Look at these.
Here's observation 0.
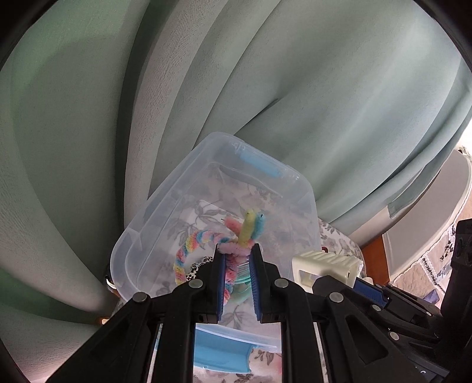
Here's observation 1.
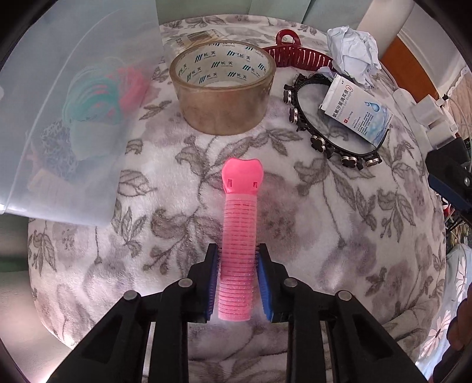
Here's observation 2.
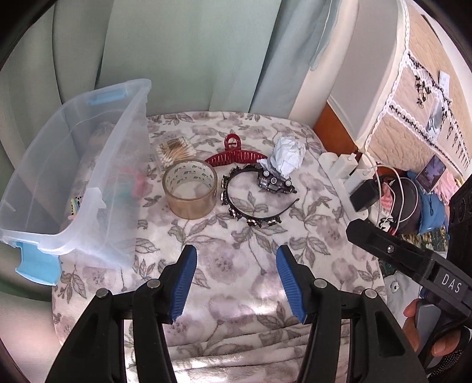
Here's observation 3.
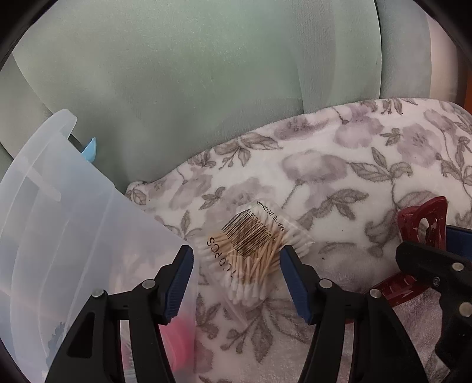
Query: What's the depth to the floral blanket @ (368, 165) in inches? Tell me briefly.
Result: Estimated at 5.1 in.
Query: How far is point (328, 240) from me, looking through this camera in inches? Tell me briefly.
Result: It's 4.7 in away.
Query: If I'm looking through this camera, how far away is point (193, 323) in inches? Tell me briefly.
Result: The camera is 5.1 in from point (193, 323).
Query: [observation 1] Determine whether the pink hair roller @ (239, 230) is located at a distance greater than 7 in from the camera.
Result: nope
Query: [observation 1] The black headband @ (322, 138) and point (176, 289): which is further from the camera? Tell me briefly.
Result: The black headband @ (322, 138) is the farther one.
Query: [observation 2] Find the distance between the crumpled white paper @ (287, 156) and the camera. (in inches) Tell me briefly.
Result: It's roughly 11.3 in from the lens.
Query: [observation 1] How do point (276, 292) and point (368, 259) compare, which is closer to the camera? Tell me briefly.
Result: Going with point (276, 292).
